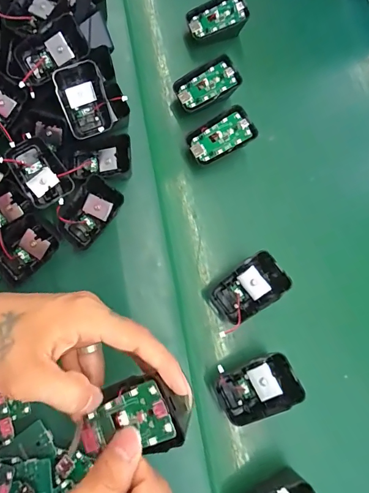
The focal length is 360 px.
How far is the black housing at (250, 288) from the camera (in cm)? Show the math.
Endpoints: (219, 315), (278, 266)
Real size ≈ 7.4 cm
Apparent size = √((278 - 219)² + (315 - 266)²) = 77 px
Distance from the camera = focal length · real size / apparent size = 360 · 7.4 / 77 = 34.6 cm
